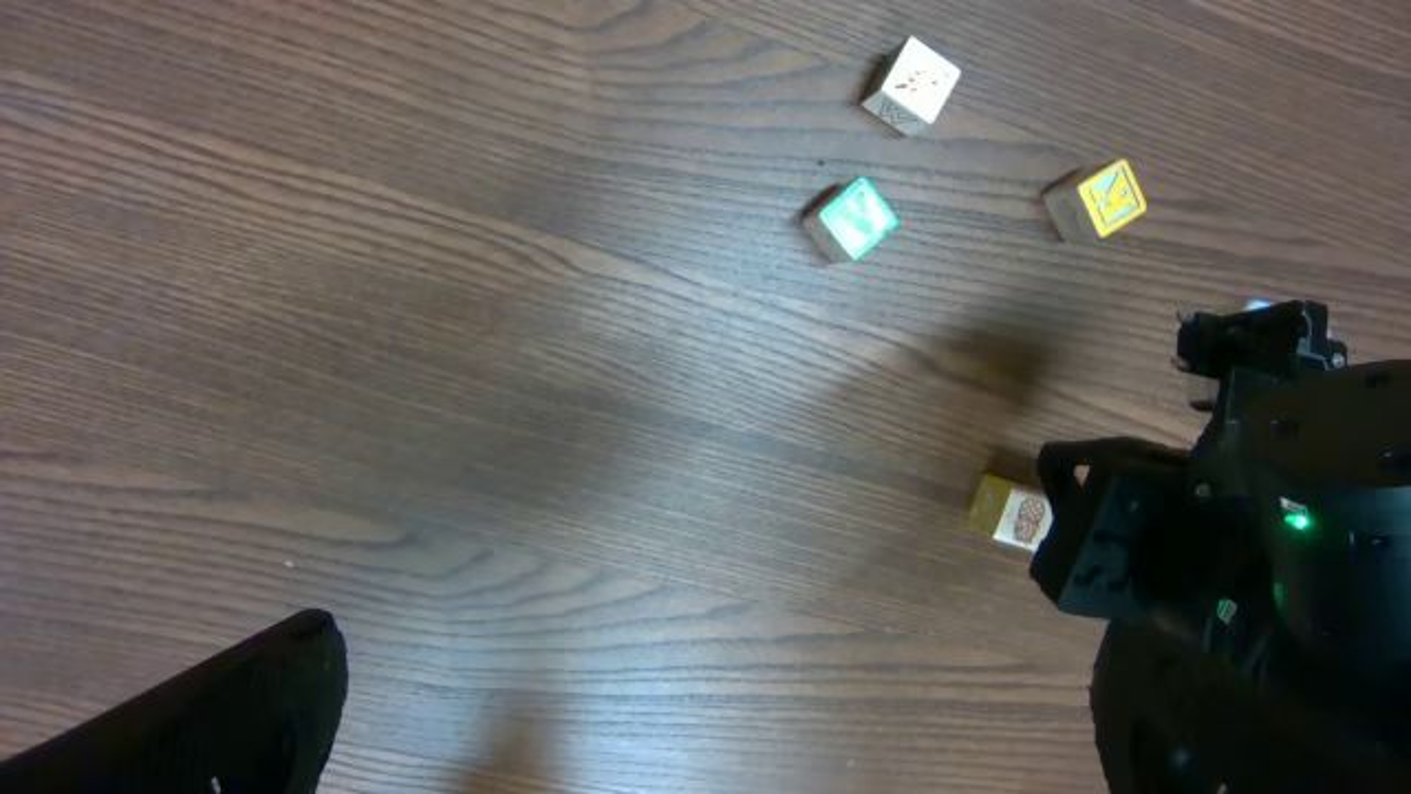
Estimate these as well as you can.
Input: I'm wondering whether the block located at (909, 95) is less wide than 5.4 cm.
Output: yes
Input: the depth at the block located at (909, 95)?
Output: 33.7 cm
